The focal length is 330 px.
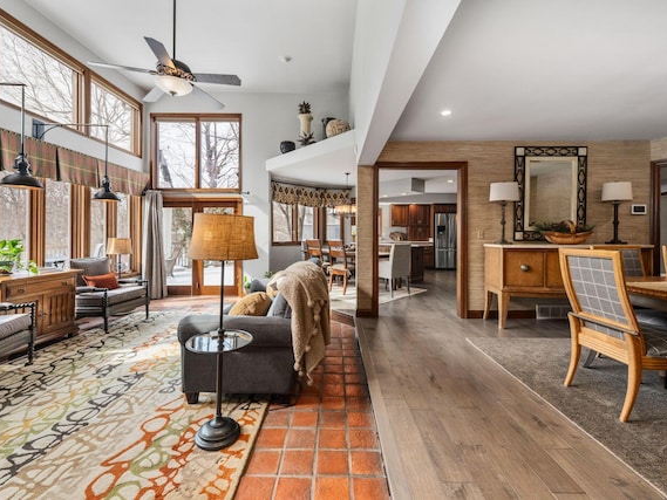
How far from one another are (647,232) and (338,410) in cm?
476

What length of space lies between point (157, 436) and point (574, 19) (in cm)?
353

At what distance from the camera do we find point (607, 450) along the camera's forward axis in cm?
166

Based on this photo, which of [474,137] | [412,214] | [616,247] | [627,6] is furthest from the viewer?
[412,214]

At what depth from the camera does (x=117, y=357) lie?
10.5ft

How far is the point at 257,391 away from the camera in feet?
7.51

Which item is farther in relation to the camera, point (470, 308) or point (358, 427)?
point (470, 308)

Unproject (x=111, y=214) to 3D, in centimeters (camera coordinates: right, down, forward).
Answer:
(-371, -59, 547)

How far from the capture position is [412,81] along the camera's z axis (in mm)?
1838

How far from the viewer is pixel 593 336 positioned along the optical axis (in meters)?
2.18

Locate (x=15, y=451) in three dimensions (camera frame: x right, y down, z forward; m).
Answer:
(-1.76, 1.11, 1.81)

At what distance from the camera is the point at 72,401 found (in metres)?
2.37

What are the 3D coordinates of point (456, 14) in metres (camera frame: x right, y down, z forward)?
(0.71, -1.36, 1.89)

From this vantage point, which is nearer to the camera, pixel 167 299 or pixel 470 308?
pixel 470 308

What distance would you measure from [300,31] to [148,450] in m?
5.01

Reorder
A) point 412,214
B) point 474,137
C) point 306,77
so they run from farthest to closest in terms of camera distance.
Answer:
point 412,214 > point 306,77 > point 474,137

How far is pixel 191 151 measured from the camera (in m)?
6.41

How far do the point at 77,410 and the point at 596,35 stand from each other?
4243mm

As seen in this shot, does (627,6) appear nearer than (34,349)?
Yes

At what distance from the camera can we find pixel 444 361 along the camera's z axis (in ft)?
9.45

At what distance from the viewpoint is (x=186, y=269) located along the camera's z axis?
6555 millimetres

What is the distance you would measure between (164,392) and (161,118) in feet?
18.6

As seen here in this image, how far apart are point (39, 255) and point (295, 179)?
449cm
